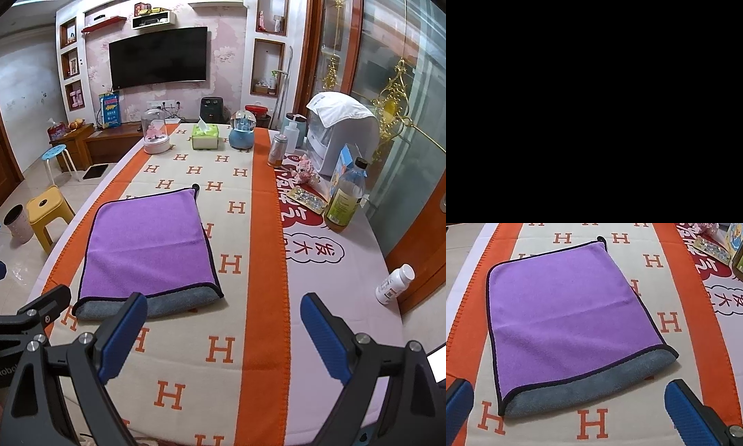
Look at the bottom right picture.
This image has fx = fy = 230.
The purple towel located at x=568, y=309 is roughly 29 centimeters across.
